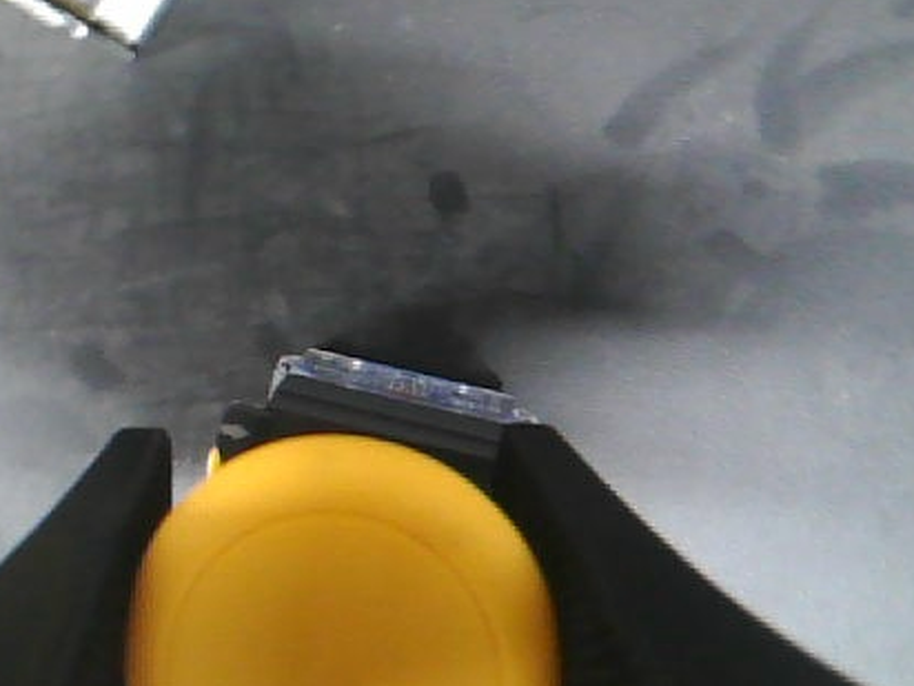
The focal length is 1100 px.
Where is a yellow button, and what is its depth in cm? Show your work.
Position in the image: (342, 642)
Edge pixels: (134, 619), (553, 619)
Size in the image = 553 - 134 = 419 px
True size: about 3.5 cm
Depth = focal length * true size / size in the image = 1100 * 3.5 / 419 = 9.2 cm
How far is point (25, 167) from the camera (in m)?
0.172
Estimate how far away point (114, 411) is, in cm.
17.2
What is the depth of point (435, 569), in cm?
9.2
